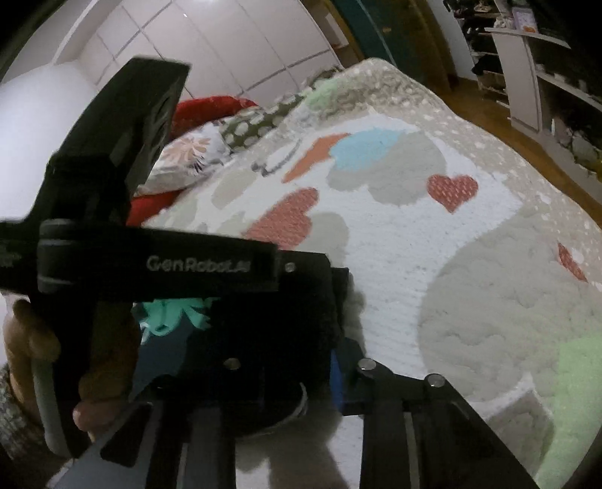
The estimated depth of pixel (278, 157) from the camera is 371mm.
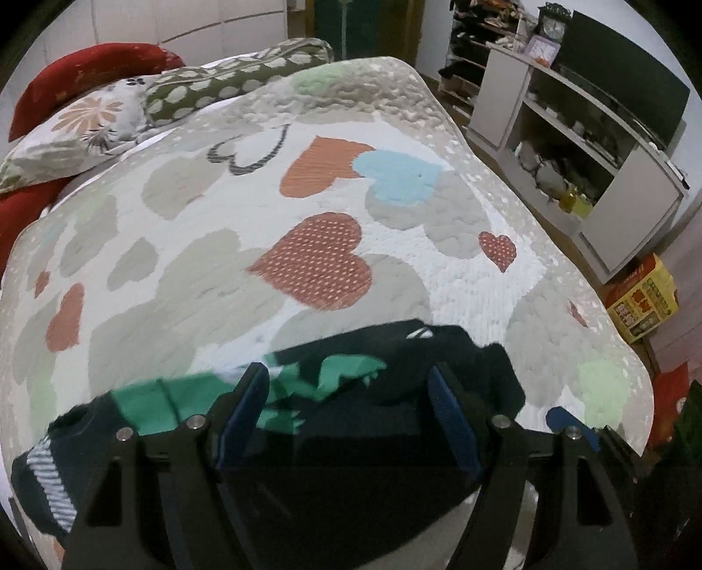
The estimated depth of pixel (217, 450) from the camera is 60mm.
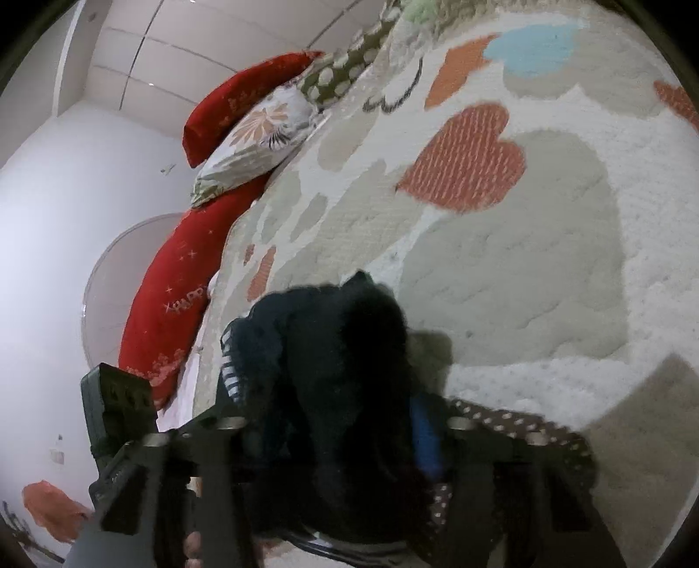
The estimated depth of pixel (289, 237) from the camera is 316mm.
